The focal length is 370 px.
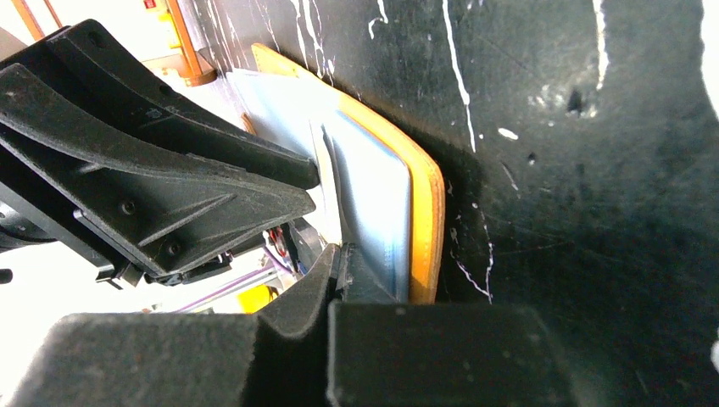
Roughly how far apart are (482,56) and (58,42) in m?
0.17

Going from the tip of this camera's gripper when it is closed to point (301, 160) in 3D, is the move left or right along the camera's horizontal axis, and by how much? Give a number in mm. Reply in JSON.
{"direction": "left", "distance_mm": 20}

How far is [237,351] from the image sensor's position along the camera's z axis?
3.2 cm

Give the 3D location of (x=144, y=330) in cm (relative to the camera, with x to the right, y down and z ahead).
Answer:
(-1.9, 1.1, 3.2)

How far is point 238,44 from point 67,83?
0.13 m

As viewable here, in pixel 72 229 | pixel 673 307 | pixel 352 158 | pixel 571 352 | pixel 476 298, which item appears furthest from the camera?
pixel 72 229

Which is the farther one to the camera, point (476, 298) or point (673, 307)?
point (476, 298)

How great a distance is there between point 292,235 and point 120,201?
255mm

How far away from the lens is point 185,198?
0.518 ft

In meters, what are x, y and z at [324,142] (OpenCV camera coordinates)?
(-0.013, -0.024, 0.137)

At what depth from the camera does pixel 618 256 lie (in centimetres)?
5.6

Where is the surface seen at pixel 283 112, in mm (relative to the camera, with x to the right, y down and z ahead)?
(-37, -46, 179)

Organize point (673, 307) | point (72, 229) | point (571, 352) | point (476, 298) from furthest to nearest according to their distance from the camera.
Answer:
point (72, 229)
point (476, 298)
point (571, 352)
point (673, 307)

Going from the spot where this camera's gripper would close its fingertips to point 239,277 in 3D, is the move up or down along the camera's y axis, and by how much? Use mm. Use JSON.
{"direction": "down", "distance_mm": 119}

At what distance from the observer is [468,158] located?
0.263ft

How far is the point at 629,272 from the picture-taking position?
56 mm

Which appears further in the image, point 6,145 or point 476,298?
point 6,145

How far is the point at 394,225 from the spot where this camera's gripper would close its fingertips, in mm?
48

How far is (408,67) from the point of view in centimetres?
8.7

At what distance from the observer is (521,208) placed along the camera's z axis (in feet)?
0.23

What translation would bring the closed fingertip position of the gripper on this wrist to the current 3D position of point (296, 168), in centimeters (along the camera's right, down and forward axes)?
(-2.3, -3.6, 2.9)

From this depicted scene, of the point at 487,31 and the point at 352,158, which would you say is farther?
the point at 352,158

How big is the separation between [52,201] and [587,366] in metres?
0.19

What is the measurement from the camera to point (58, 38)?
148 millimetres

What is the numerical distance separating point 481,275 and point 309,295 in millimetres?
43

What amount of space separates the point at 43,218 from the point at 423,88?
15.9 centimetres

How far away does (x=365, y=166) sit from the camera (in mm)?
113
